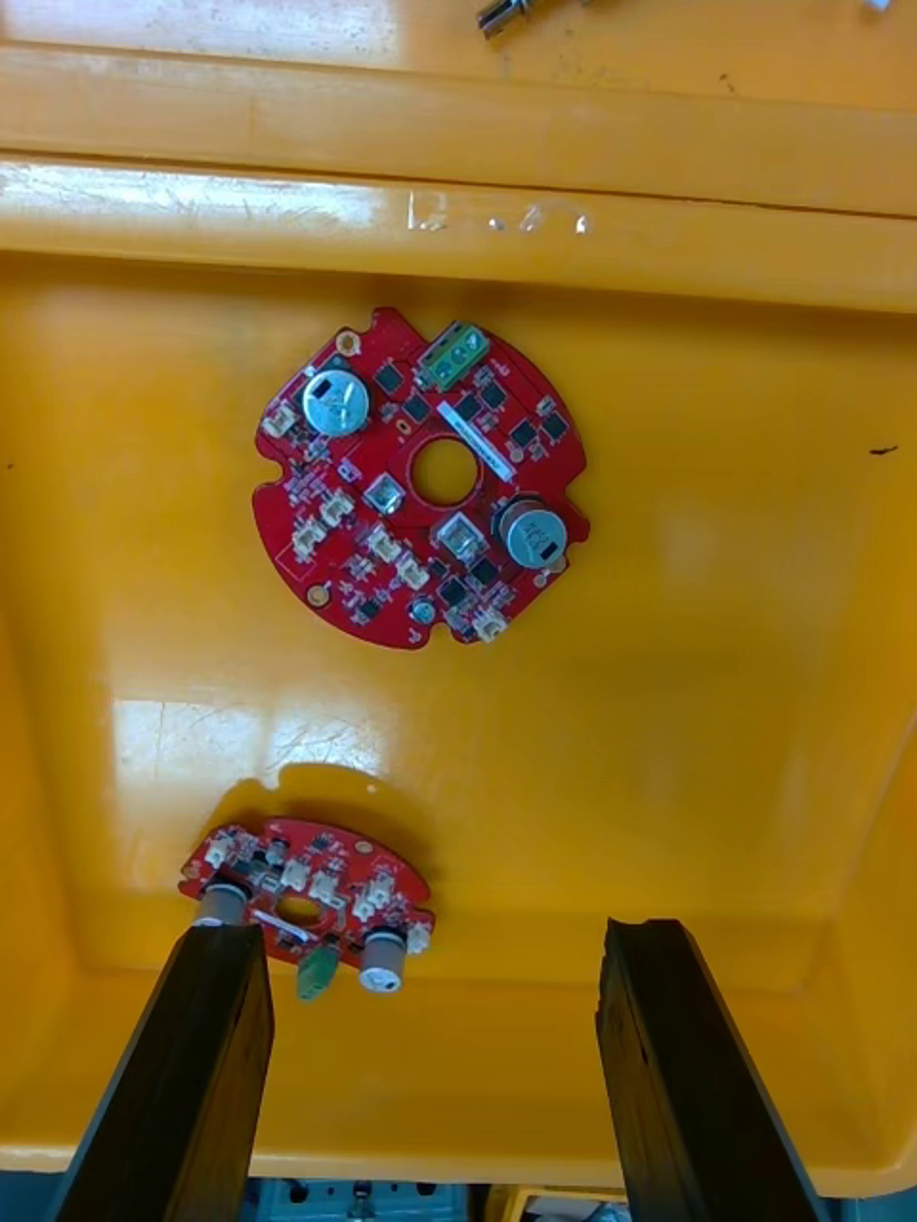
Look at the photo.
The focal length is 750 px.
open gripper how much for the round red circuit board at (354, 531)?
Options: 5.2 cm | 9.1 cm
9.1 cm
